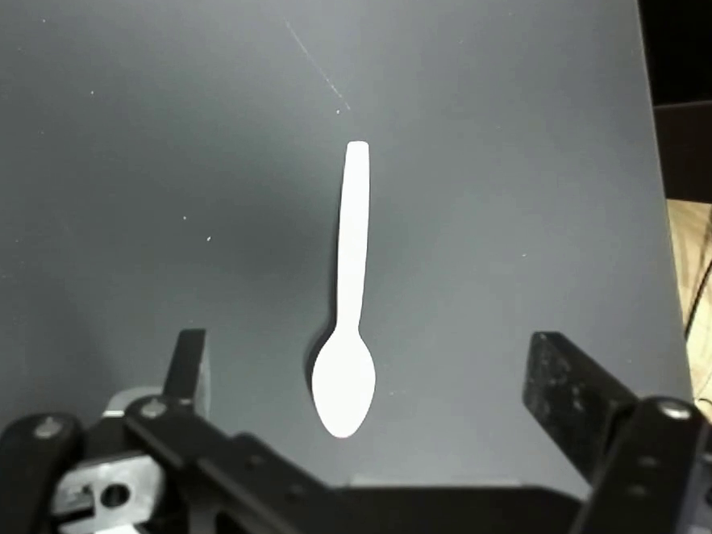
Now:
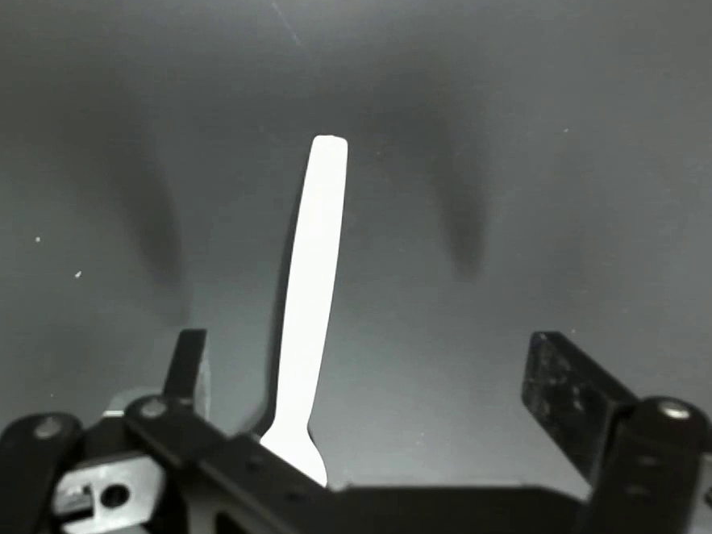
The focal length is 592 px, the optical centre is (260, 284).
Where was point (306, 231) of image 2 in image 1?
[348, 200]
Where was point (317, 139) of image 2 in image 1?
[349, 145]
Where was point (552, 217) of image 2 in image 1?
[499, 180]
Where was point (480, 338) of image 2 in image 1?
[464, 263]
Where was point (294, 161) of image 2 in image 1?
[337, 158]
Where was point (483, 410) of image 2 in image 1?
[472, 313]
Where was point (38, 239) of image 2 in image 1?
[184, 218]
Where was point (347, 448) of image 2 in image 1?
[385, 346]
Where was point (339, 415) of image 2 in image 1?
[378, 323]
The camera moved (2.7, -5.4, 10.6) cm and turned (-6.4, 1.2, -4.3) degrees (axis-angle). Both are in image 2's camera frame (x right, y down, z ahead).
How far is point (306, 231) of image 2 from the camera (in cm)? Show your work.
Same point in image 1: (348, 200)
Lens distortion: small
With the camera's turn undone = (348, 200) rotated by (6.4, -1.2, 4.3) degrees = (346, 138)
Disparity in y = 138 - 231 = -93 px
Pixels from centre = 138 - 284 = -146 px
Depth = (focal length * move down - pixels from centre * move ahead) / disparity = (592 * (-5.4) - (-146) * 10.6) / (-93) = (-3196.8 - (-1547.6)) / (-93) = -1649.2 / (-93) = 17.7 cm
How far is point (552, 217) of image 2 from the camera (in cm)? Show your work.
Same point in image 1: (499, 180)
Lens distortion: small
With the camera's turn undone = (499, 180) rotated by (6.4, -1.2, 4.3) degrees = (500, 130)
Disparity in y = 130 - 217 = -87 px
Pixels from centre = 130 - 284 = -154 px
Depth = (focal length * move down - pixels from centre * move ahead) / disparity = (592 * (-5.4) - (-154) * 10.6) / (-87) = (-3196.8 - (-1632.4)) / (-87) = -1564.4 / (-87) = 18.0 cm
